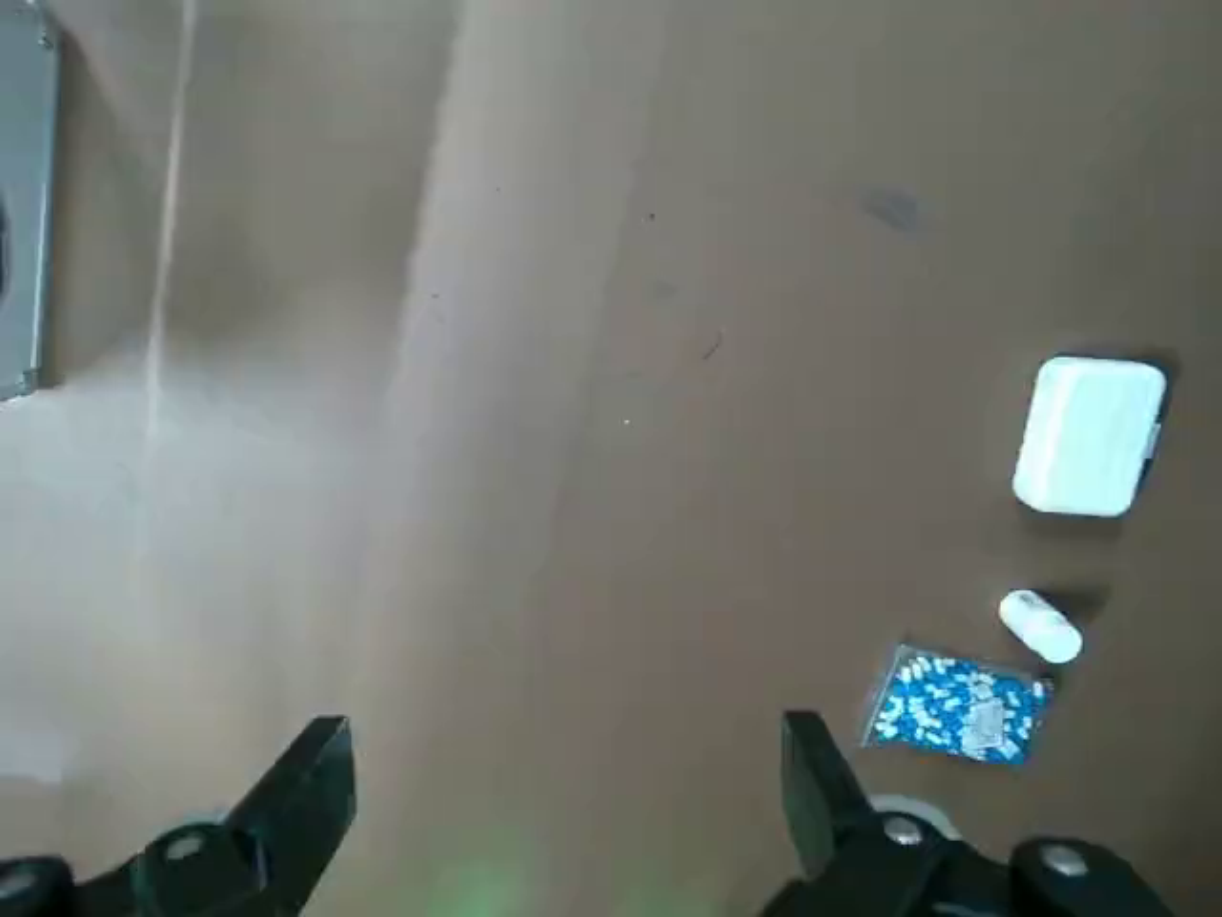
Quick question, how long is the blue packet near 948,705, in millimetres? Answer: 134 mm
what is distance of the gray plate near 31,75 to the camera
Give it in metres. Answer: 0.443 m
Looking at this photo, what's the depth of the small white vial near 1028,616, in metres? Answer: 0.544 m
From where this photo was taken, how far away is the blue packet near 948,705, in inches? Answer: 23.0 in
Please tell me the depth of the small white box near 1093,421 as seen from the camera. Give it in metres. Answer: 0.496 m
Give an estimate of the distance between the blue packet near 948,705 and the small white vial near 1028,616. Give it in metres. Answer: 0.099 m
